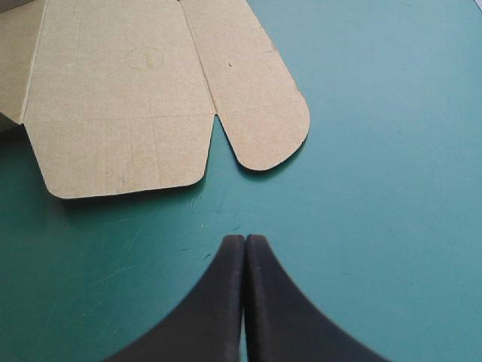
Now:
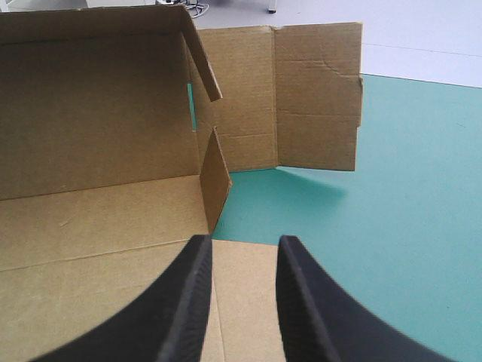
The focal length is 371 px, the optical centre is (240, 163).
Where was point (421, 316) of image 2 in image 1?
[369, 139]
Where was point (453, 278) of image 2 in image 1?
[400, 111]
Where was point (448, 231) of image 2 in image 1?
[394, 78]
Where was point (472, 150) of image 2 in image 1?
[415, 21]
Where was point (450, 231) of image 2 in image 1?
[396, 79]
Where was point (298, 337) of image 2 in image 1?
on the gripper
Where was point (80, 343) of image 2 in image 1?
on the gripper
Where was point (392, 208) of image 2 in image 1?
[340, 65]
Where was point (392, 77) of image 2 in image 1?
out of view
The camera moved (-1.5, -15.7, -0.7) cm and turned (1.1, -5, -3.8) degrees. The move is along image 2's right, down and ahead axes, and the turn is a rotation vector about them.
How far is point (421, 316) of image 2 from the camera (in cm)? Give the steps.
In image 1: (369, 139)
Lens distortion: small
Without the rotation = (369, 139) rotated by (-1.1, 5, 3.8) degrees = (408, 155)
Disparity in y = 155 − 316 = -161 px
Pixels from centre = 155 − 163 = -8 px
Depth = (focal length × move down − pixels from centre × move ahead) ÷ disparity = (371 × (-15.7) − (-8) × (-0.7)) ÷ (-161) = (-5824.7 − 5.6) ÷ (-161) = -5830.3 ÷ (-161) = 36.2 cm
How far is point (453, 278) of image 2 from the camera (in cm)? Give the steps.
In image 1: (400, 111)
Lens distortion: small
Without the rotation = (400, 111) rotated by (-1.1, 5, 3.8) degrees = (443, 128)
Disparity in y = 128 − 278 = -150 px
Pixels from centre = 128 − 163 = -35 px
Depth = (focal length × move down − pixels from centre × move ahead) ÷ disparity = (371 × (-15.7) − (-35) × (-0.7)) ÷ (-150) = (-5824.7 − 24.5) ÷ (-150) = -5849.2 ÷ (-150) = 39.0 cm
